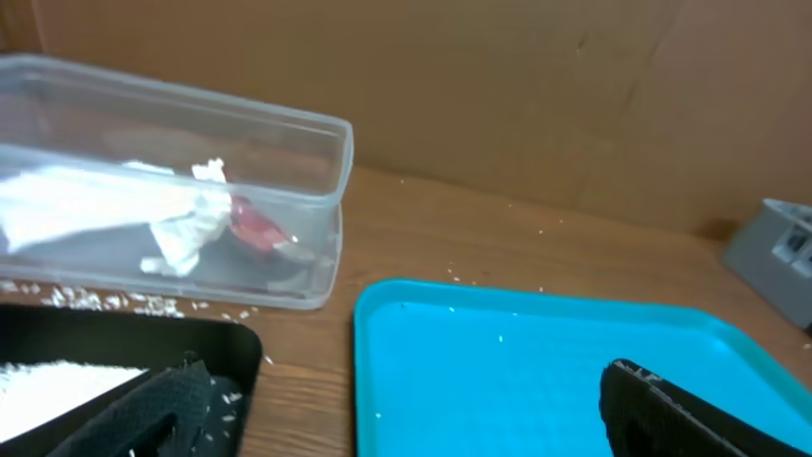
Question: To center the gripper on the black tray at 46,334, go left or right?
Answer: Left

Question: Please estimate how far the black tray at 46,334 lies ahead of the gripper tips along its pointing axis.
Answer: 11.7 cm

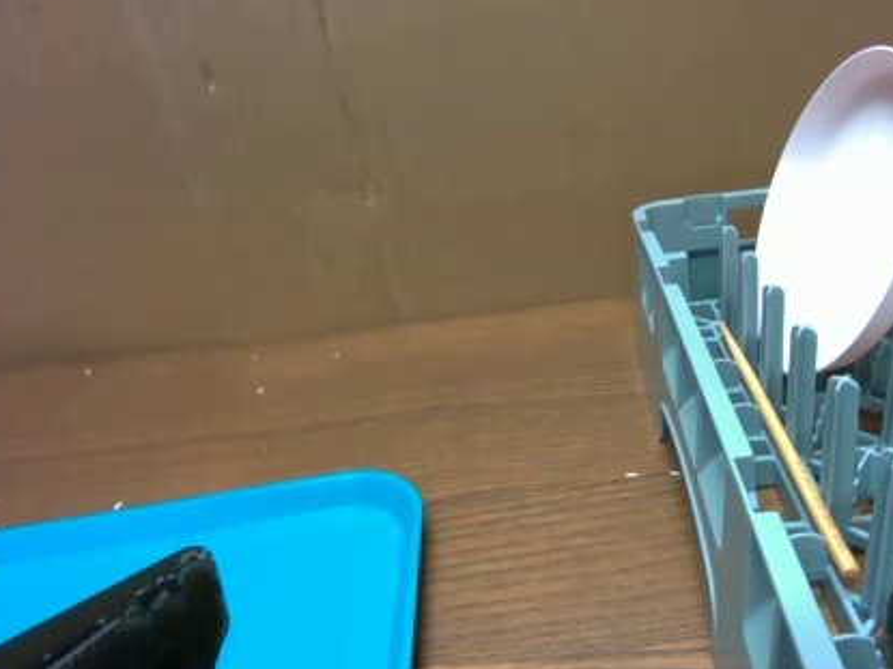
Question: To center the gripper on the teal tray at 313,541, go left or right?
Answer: Left

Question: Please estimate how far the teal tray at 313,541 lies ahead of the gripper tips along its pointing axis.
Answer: 22.7 cm

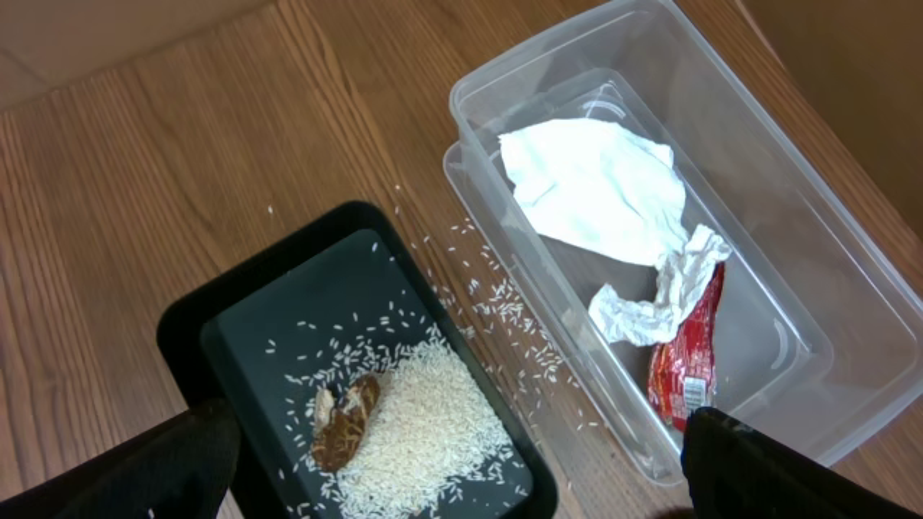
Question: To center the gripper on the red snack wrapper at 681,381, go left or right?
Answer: Right

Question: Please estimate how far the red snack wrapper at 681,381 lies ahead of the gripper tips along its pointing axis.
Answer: 19.9 cm

